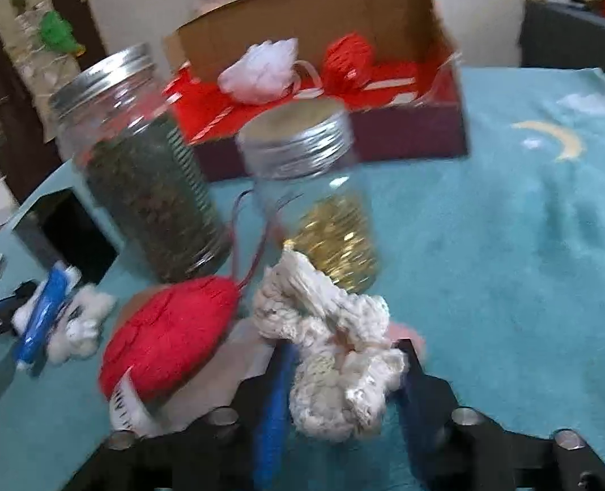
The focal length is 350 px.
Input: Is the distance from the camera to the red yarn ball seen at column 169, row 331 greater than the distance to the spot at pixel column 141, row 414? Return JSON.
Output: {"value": true}
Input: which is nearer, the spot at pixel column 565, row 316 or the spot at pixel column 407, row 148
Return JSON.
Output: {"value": "spot at pixel column 565, row 316"}
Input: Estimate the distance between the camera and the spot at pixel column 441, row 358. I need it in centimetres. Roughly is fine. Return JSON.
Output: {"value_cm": 12}
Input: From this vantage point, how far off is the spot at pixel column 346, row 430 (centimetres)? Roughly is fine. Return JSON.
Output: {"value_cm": 9}
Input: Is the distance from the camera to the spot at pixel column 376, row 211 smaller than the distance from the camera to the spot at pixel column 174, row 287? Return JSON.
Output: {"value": false}
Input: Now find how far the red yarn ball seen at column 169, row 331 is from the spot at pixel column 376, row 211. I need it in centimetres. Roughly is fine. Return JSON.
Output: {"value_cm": 12}
